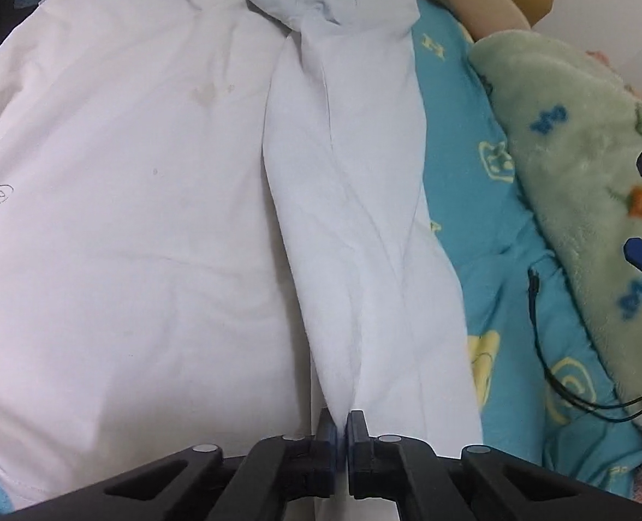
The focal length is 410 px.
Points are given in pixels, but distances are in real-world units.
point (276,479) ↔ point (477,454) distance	48 mm
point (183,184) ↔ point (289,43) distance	192 mm
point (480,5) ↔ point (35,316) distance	804 mm
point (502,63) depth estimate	459 mm
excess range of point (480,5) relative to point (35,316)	452 mm
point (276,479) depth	78 mm
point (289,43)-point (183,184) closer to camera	point (183,184)
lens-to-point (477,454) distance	85 mm
